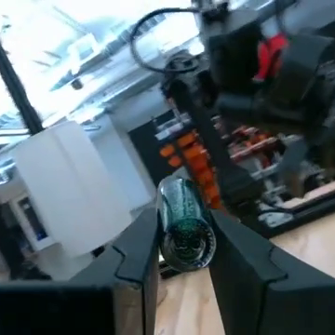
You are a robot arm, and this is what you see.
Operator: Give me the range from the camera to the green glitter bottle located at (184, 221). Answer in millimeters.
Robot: Judging by eye, the green glitter bottle located at (184, 221) is 90 mm from the camera.
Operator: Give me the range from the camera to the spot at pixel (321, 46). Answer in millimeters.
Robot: Judging by eye, the spot at pixel (321, 46) is 277 mm from the camera.
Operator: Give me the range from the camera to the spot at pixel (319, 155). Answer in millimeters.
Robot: Judging by eye, the spot at pixel (319, 155) is 287 mm from the camera.
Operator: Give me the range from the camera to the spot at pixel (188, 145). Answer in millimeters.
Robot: Judging by eye, the spot at pixel (188, 145) is 2701 mm from the camera.
